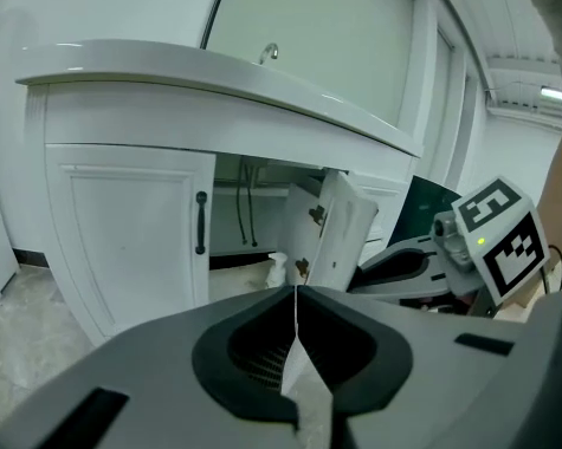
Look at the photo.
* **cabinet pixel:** x=153, y=130
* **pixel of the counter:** x=213, y=84
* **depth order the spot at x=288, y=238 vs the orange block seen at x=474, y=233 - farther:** not in the image
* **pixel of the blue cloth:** blue cloth not visible
